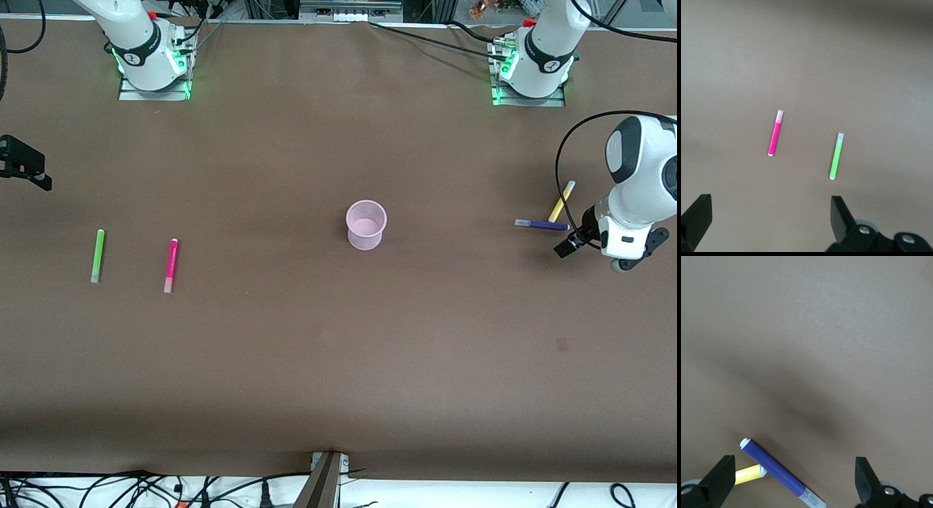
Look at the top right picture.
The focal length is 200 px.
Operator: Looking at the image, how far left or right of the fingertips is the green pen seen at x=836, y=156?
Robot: 15.2 cm to the right or so.
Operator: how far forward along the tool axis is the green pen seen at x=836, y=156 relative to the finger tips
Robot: Roughly 39.1 cm ahead of the tips.
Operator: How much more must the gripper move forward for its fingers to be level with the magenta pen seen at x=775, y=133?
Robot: Estimated 41.7 cm.
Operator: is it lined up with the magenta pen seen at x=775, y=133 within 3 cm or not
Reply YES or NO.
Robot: YES
